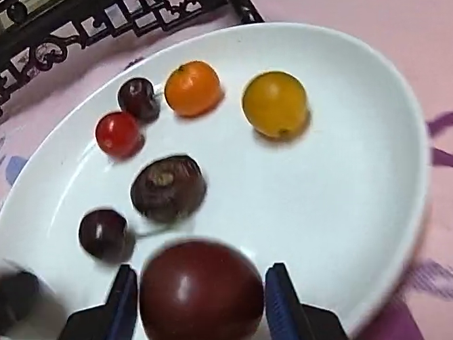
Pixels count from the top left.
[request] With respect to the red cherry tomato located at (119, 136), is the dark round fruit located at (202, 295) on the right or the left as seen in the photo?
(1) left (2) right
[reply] (2)
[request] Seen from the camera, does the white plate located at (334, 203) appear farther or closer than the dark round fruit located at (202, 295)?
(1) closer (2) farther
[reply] (2)
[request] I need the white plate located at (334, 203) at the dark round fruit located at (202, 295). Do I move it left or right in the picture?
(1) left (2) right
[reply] (1)
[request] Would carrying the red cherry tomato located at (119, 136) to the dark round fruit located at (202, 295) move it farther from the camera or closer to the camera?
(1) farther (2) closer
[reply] (2)
